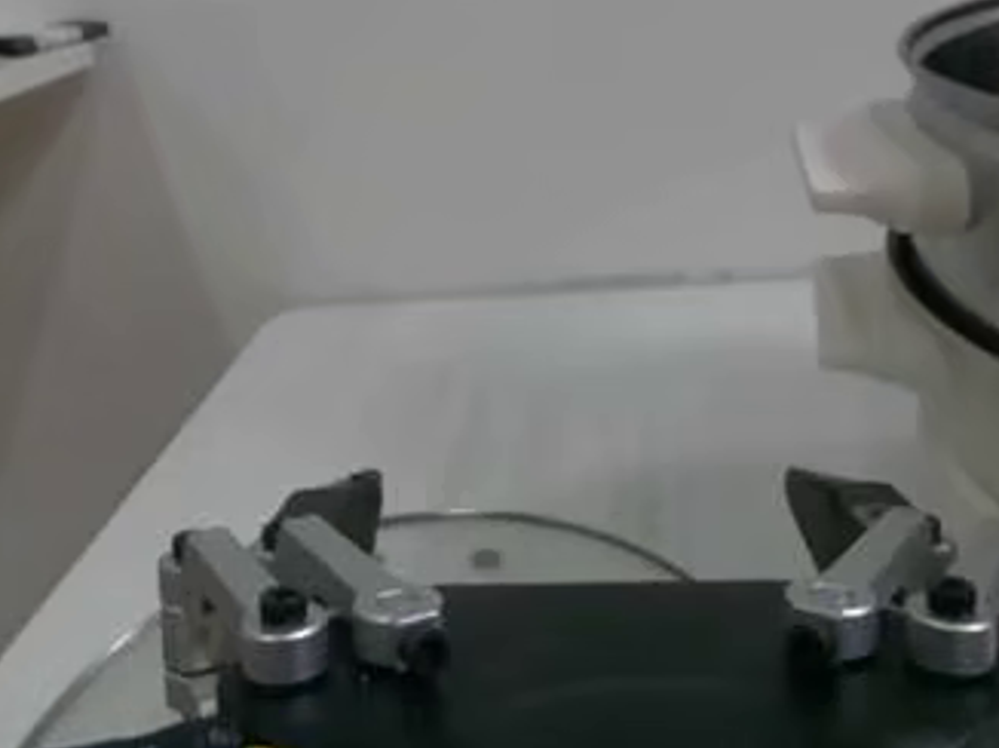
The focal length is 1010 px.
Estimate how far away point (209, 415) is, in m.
0.610
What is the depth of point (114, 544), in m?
0.494
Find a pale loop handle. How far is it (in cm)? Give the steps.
Pixel: (881, 173)
Edge pixels: (804, 168), (966, 168)
Apparent size = 966 − 804 = 162 px
Real size ≈ 4.9 cm
Depth = focal length × real size / apparent size = 1010 × 4.9 / 162 = 30.5 cm
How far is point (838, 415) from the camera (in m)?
0.536
